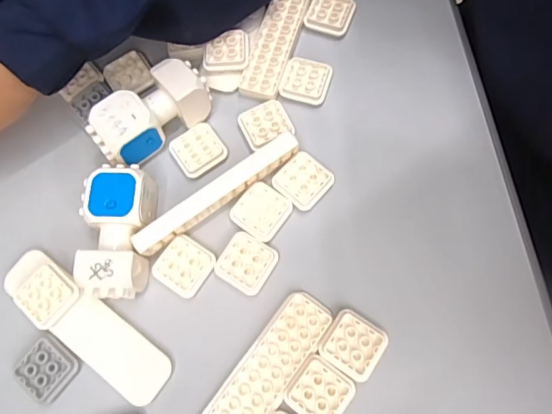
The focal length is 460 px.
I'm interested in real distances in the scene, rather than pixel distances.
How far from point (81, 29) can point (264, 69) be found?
4.27 inches

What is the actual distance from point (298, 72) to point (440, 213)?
11.7 centimetres

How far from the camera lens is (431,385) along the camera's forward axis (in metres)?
0.235

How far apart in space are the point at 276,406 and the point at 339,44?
0.708ft

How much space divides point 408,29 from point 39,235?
0.865 ft

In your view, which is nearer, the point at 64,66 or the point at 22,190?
the point at 64,66

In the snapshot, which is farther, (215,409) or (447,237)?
(447,237)

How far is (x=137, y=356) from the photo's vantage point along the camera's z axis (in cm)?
23.9

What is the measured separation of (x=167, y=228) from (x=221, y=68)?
10.5cm

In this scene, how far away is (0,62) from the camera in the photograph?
0.702 ft

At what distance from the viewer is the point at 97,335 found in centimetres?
24.2

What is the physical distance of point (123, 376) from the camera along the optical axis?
236mm

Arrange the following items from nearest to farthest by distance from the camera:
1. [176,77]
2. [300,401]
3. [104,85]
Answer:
[300,401]
[176,77]
[104,85]

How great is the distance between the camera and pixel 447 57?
29.3cm

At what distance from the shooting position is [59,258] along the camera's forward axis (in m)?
0.258

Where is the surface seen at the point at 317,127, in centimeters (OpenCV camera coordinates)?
(2.5, -4.8, 27.3)

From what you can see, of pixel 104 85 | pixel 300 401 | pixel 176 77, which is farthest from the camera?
pixel 104 85

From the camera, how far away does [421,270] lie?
256 mm

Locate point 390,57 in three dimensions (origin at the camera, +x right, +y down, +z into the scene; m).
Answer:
(0.072, -0.095, 0.293)

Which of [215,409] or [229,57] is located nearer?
[215,409]

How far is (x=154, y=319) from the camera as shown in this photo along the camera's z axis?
0.803ft

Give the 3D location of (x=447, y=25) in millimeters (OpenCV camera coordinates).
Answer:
(111, -118, 301)

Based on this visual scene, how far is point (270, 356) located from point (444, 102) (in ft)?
0.591
